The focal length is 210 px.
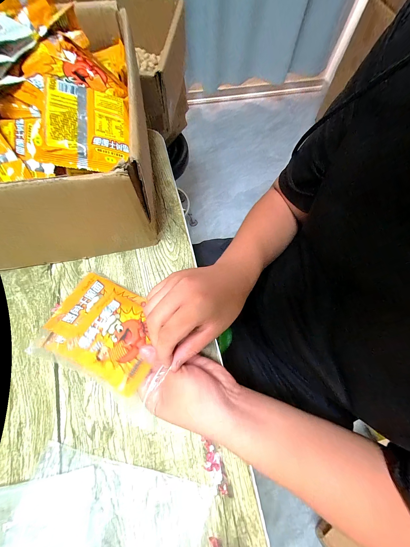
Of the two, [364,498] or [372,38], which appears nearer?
[364,498]

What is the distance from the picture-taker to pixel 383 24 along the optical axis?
991 millimetres

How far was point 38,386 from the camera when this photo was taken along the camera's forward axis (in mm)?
291

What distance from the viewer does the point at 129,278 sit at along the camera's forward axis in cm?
34.5

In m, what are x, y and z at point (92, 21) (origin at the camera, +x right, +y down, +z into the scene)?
(-0.199, -0.444, 0.374)

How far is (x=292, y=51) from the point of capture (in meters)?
1.393

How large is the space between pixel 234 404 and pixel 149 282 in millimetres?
212

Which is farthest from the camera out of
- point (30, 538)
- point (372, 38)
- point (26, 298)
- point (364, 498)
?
point (372, 38)

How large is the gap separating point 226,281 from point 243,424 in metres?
0.136

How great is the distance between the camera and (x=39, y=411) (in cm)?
28.1

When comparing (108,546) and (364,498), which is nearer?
(364,498)

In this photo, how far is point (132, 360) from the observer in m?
0.238

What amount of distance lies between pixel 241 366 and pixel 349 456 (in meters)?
0.198

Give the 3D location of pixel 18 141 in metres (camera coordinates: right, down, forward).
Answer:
(-0.212, -0.150, 0.241)

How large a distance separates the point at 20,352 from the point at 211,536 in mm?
336

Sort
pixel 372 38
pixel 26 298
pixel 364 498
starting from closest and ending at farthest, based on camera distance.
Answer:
pixel 364 498
pixel 26 298
pixel 372 38

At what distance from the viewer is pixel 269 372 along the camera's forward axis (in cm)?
39.0

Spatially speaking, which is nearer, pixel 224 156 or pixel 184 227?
pixel 184 227

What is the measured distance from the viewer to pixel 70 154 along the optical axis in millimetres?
242

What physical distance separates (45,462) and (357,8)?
7.630 ft

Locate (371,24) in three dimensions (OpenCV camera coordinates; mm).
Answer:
(790, -1185, 1007)

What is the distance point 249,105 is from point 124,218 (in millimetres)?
2029

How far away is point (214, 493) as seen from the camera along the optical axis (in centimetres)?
25.2
